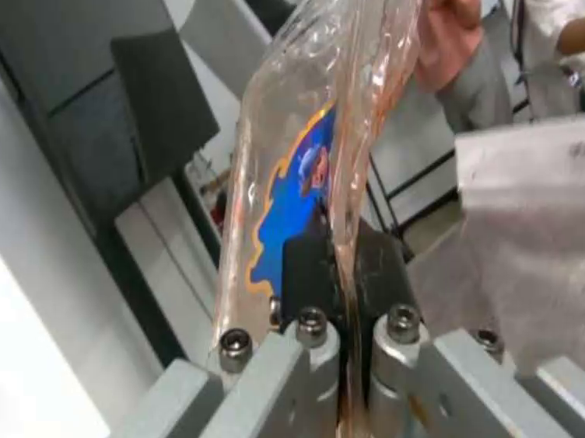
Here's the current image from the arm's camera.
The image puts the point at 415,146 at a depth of 9.8 feet.
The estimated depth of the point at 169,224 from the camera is 3.9 feet.
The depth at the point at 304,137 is 0.4 feet.
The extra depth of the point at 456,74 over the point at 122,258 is 3.4 feet.
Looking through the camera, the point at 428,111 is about 9.6 feet away.
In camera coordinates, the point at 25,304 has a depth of 2.2 feet.
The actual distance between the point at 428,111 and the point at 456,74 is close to 3.8 feet.
